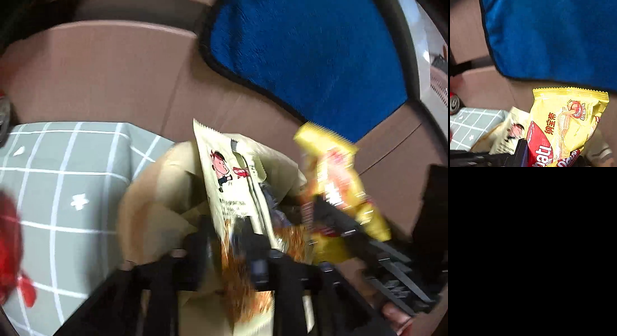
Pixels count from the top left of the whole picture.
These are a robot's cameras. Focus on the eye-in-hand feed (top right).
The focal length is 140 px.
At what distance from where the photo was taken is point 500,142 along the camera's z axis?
18.1cm

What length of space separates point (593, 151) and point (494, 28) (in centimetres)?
22.2

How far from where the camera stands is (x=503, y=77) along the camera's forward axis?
0.820ft

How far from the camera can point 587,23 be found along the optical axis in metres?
0.138

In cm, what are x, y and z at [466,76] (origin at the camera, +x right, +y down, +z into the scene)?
(-16.0, -2.1, 29.8)

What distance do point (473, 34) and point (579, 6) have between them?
18.6 centimetres

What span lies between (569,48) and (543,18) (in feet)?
0.168

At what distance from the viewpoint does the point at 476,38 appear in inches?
8.80

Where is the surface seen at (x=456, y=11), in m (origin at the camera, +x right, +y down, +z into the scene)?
(-0.151, -0.149, 0.207)

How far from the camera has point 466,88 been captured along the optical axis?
0.323m

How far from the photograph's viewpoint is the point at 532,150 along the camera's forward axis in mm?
97

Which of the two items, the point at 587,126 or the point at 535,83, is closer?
the point at 587,126

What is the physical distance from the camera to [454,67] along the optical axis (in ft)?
0.957

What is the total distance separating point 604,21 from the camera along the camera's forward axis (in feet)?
0.418

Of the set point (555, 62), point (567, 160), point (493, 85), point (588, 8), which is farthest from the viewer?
point (493, 85)

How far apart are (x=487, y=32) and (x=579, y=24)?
0.440ft

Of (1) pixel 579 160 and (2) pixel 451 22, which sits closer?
(1) pixel 579 160
